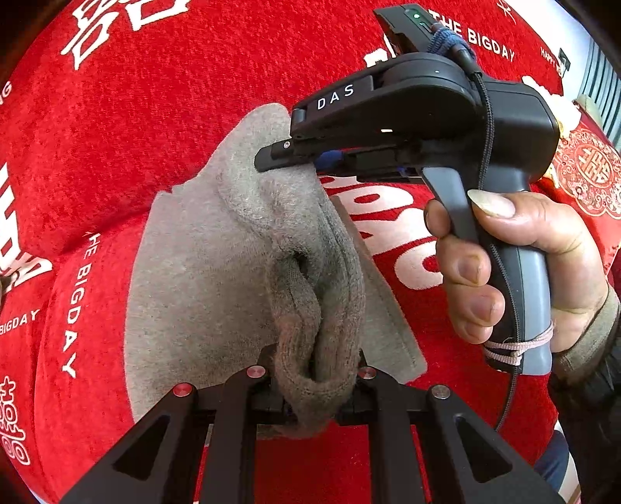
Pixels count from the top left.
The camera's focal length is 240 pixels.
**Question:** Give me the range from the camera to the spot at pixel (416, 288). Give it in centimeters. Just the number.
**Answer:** 23.0

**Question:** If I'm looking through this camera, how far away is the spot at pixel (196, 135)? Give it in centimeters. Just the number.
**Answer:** 23.5

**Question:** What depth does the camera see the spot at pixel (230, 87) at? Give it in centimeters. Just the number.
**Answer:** 21.2

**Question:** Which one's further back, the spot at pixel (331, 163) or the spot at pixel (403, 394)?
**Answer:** spot at pixel (331, 163)

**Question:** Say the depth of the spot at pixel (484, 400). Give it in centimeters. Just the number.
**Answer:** 15.3

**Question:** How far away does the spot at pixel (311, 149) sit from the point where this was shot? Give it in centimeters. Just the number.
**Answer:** 12.3

